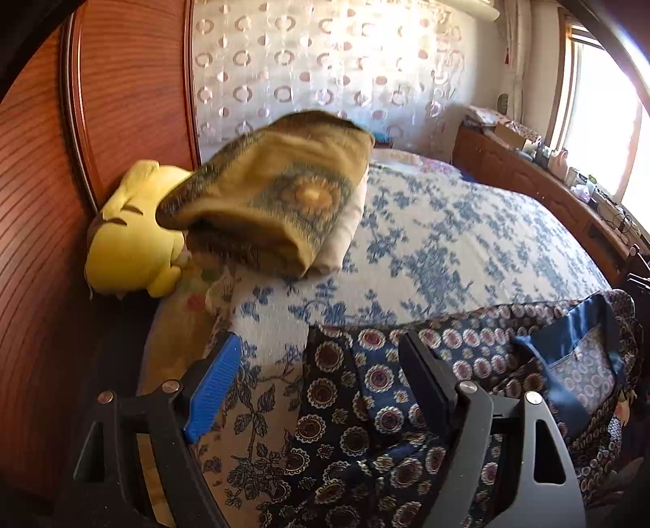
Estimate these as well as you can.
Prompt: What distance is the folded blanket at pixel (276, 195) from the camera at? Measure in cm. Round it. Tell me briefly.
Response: 20 cm from the camera.

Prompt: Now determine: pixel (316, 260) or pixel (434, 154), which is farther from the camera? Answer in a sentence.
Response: I'd go with pixel (434, 154).

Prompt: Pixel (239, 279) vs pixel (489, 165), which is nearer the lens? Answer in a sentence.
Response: Pixel (239, 279) is nearer.

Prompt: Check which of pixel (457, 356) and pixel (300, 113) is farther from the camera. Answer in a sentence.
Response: That would be pixel (300, 113).

